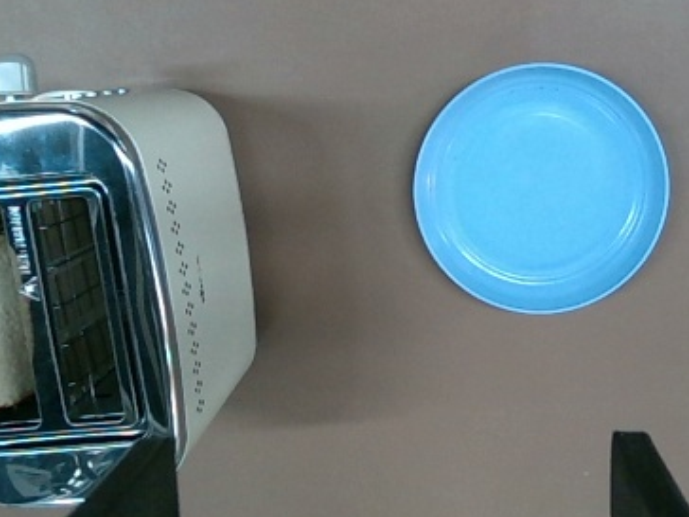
Would a small pan to the right move the toaster closer to the edge of the picture?
yes

Which of the image's two halves, right or left, should you print if you want the toaster out of the print?
right

